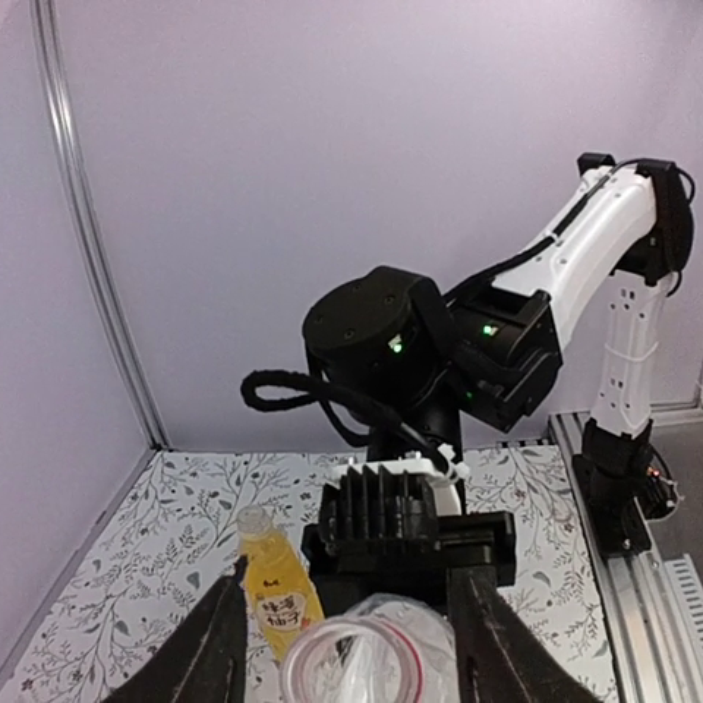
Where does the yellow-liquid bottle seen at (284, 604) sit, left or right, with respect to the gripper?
Left, judging by the image.
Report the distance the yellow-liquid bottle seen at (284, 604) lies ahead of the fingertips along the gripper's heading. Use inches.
That'd be 8.2 inches.
